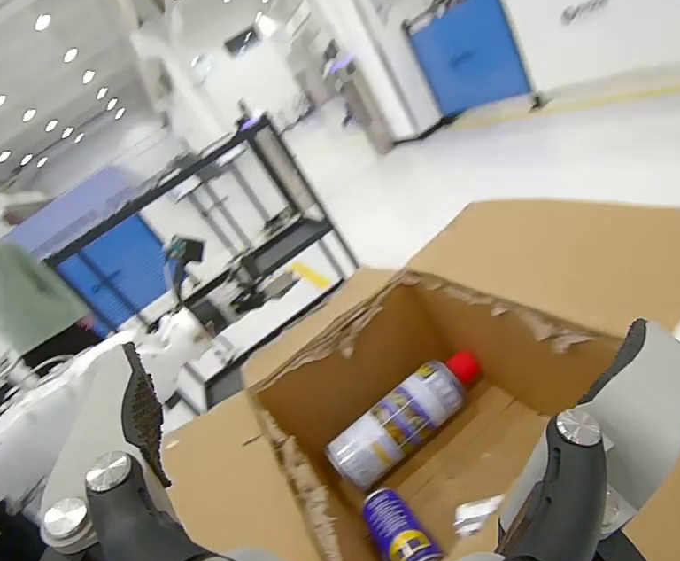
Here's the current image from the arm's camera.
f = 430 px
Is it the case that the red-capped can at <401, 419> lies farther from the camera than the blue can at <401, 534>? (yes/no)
yes
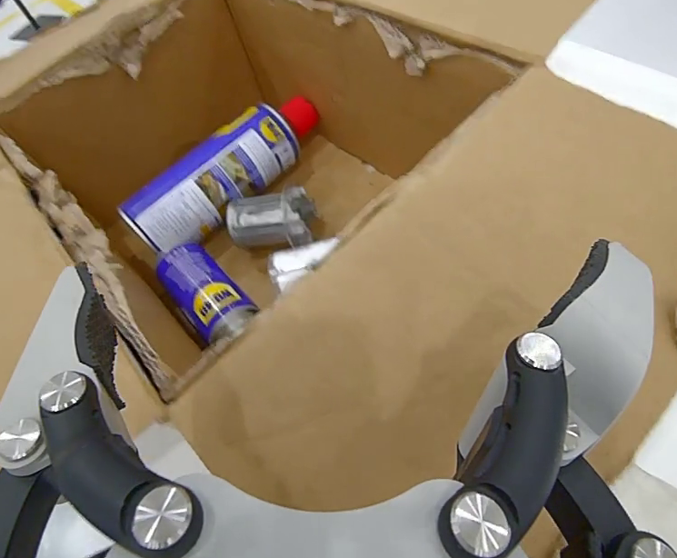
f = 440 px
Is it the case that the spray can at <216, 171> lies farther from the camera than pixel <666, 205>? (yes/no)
yes
